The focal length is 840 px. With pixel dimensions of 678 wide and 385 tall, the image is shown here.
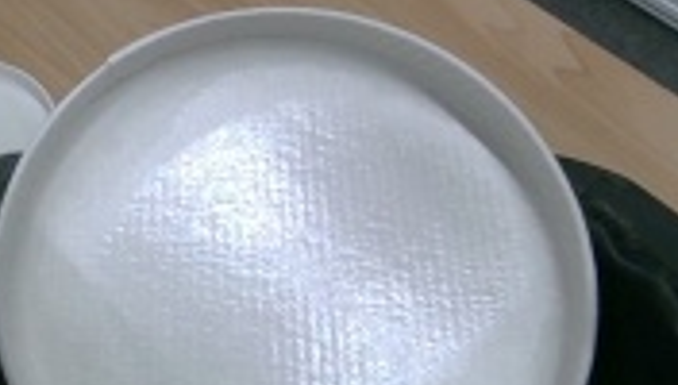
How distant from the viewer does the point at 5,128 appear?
0.205m

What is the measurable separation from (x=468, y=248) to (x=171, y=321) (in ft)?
0.092

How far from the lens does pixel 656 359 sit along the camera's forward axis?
78 millimetres

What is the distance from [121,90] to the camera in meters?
0.080

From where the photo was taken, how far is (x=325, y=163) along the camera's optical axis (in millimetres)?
81

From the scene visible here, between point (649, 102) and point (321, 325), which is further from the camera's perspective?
point (649, 102)

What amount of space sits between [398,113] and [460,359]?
24mm

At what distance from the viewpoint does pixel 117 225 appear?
0.251 feet

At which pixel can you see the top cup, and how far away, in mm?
(286,286), 77 mm

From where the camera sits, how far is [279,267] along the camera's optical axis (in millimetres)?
77

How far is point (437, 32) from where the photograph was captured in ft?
1.380

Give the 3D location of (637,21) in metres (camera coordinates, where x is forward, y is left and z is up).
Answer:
(1.300, -0.429, 0.253)

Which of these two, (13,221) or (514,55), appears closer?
(13,221)

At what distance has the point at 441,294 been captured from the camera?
0.078m

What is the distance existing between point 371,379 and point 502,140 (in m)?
0.026

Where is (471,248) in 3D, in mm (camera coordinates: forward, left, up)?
(80, -12, -5)
